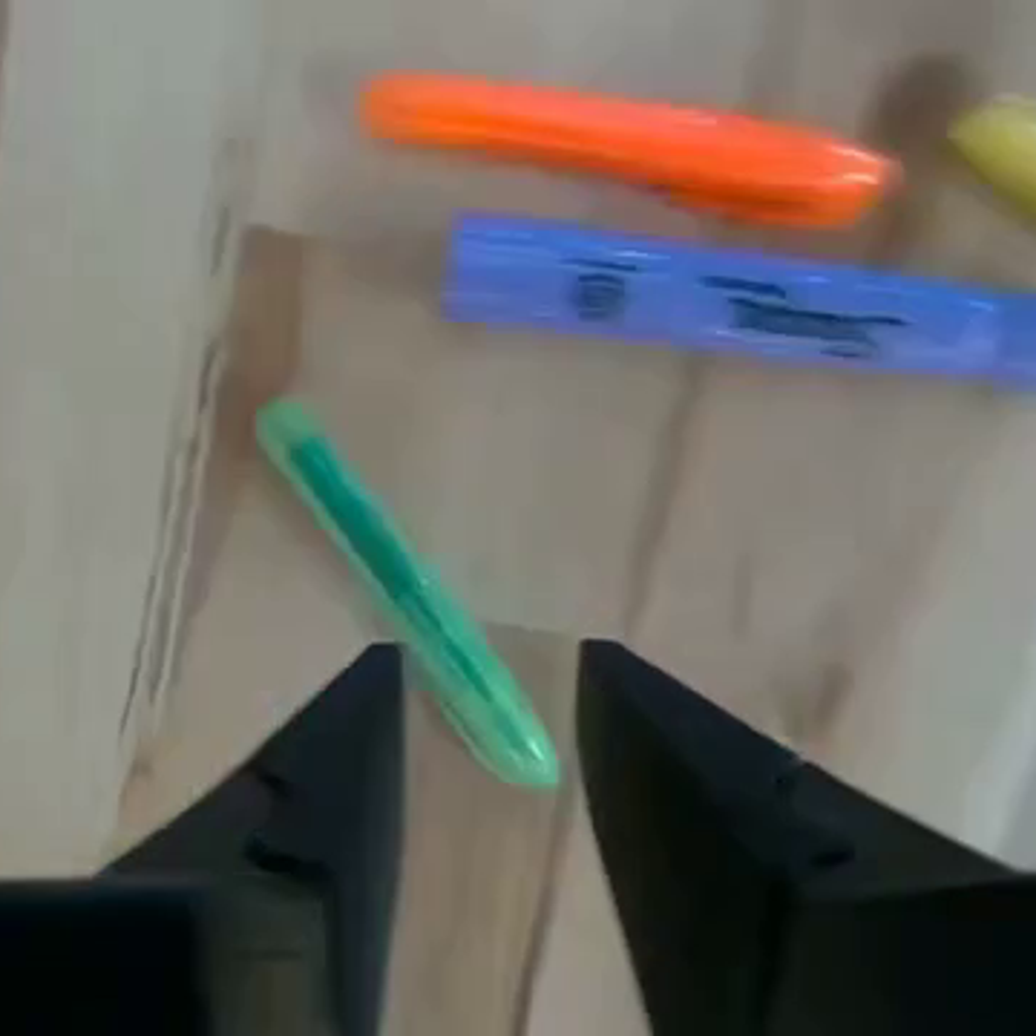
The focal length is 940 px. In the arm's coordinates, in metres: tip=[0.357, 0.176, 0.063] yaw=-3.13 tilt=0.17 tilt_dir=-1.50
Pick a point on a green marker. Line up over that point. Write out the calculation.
Green marker: pixel (482, 694)
Going straight down, the gripper lands at: (470, 550)
Gap right in the image ≈ 0.003 m
Gap up in the image ≈ -0.027 m
Image right, in the arm's axes = (cos(yaw), sin(yaw)) = (cos(-3.13), sin(-3.13)) = (-1.000, -0.012)
Image up, in the arm's axes = (-sin(yaw), cos(yaw)) = (0.012, -1.000)
Move = gap right × image right + gap up × image up = 0.003 × (-1.000, -0.012) + (-0.027) × (0.012, -1.000) = (-0.003, 0.027) m
New position = tip + move = (0.357, 0.176) + (-0.003, 0.027) = (0.354, 0.203) m
Distance to move = √((-0.003)² + 0.027²) = 0.027 m
Already lined up (within 0.02 m)? 0.027 ≥ 0.02, so no
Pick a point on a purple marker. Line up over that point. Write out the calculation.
Purple marker: pixel (545, 274)
Going straight down, the gripper lands at: (470, 550)
Gap right in the image ≈ 0.011 m
Gap up in the image ≈ 0.050 m
Image right, in the arm's axes = (cos(yaw), sin(yaw)) = (cos(-3.13), sin(-3.13)) = (-1.000, -0.012)
Image up, in the arm's axes = (-sin(yaw), cos(yaw)) = (0.012, -1.000)
Move = gap right × image right + gap up × image up = 0.011 × (-1.000, -0.012) + 0.050 × (0.012, -1.000) = (-0.010, -0.050) m
New position = tip + move = (0.357, 0.176) + (-0.010, -0.050) = (0.347, 0.126) m
Distance to move = √((-0.010)² + (-0.050)²) = 0.051 m
Already lined up (within 0.02 m)? 0.051 ≥ 0.02, so no
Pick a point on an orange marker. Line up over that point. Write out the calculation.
Orange marker: pixel (755, 171)
Going straight down, the gripper lands at: (470, 550)
Gap right in the image ≈ 0.046 m
Gap up in the image ≈ 0.066 m
Image right, in the arm's axes = (cos(yaw), sin(yaw)) = (cos(-3.13), sin(-3.13)) = (-1.000, -0.012)
Image up, in the arm's axes = (-sin(yaw), cos(yaw)) = (0.012, -1.000)
Move = gap right × image right + gap up × image up = 0.046 × (-1.000, -0.012) + 0.066 × (0.012, -1.000) = (-0.045, -0.067) m
New position = tip + move = (0.357, 0.176) + (-0.045, -0.067) = (0.312, 0.109) m
Distance to move = √((-0.045)² + (-0.067)²) = 0.081 m
Already lined up (within 0.02 m)? 0.081 ≥ 0.02, so no
